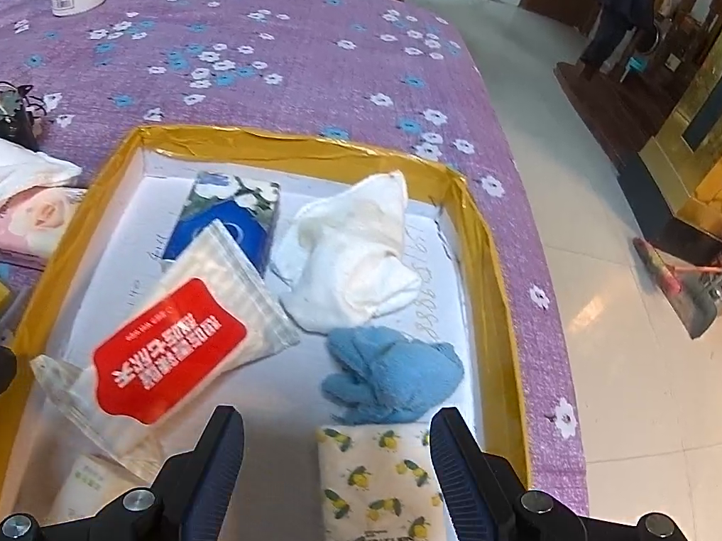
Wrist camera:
(1) Before I go further, how long is the small cloth near [394, 380]?
a. 4.1 cm
b. 6.4 cm
Solution: b
(2) How wide is the small cloth near [394, 380] from the gripper's point of view?
a. 4.4 cm
b. 2.1 cm
Solution: a
(3) What's the camera's distance to the towel near [338, 261]?
a. 46.0 cm
b. 15.4 cm
c. 22.2 cm
d. 32.0 cm
Solution: c
(4) What's the depth to the pink tissue pack near [23, 236]?
a. 21.0 cm
b. 11.4 cm
Solution: a
(5) Could you tell me how far apart the small cloth near [394, 380] and the pink tissue pack near [23, 236] really are?
a. 22.5 cm
b. 49.1 cm
Solution: a
